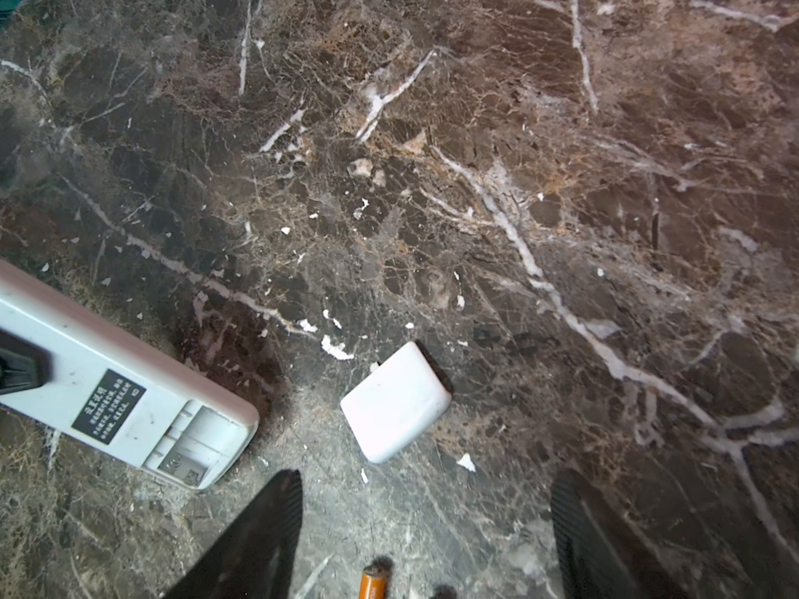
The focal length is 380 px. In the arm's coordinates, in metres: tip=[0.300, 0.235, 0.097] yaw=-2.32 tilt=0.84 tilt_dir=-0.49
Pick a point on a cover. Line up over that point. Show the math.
Cover: pixel (395, 401)
Going straight down, the gripper lands at: (468, 458)
Gap right in the picture ≈ -0.033 m
Gap up in the picture ≈ 0.024 m
Picture right, in the arm's axes = (cos(yaw), sin(yaw)) = (cos(-2.32), sin(-2.32)) = (-0.681, -0.732)
Picture up, in the arm's axes = (-sin(yaw), cos(yaw)) = (0.732, -0.681)
Move = gap right * picture right + gap up * picture up = -0.033 * (-0.681, -0.732) + 0.024 * (0.732, -0.681) = (0.040, 0.008) m
Target = tip + move = (0.300, 0.235) + (0.040, 0.008) = (0.340, 0.243) m
Length of the move = sqrt(0.040^2 + 0.008^2) = 0.041 m
Lined up before the move (within 0.02 m)? 0.041 >= 0.02, so no
